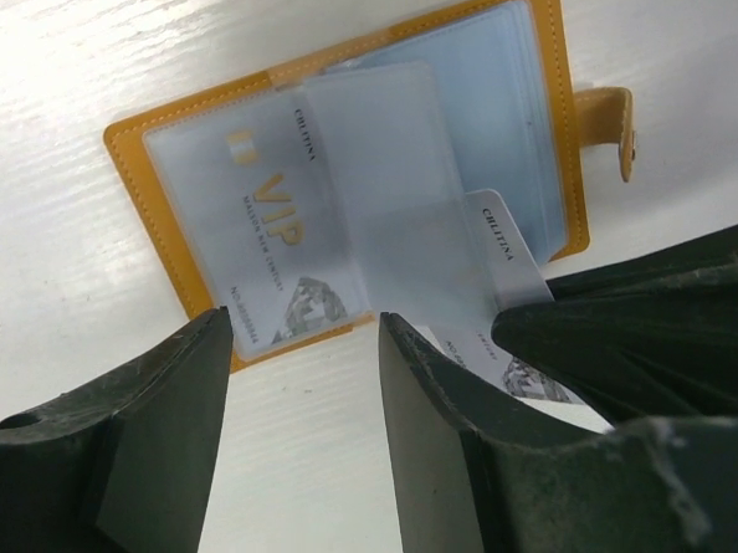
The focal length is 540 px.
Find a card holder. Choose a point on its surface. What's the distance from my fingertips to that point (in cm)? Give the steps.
Where the fingertips would meet: at (305, 321), depth ≈ 14.9 cm
Card holder: at (189, 148), depth ≈ 18.5 cm
Forward = object depth − fingertip depth = 18.5 − 14.9 = 3.6 cm
Right of the fingertips ≈ -4.1 cm
Down from the fingertips ≈ -5.5 cm
Distance = √(forward² + right² + down²) = √(3.6² + (-4.1)² + (-5.5)²) = 7.7 cm
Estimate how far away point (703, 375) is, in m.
0.123
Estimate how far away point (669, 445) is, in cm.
3.3
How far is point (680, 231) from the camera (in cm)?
22.3
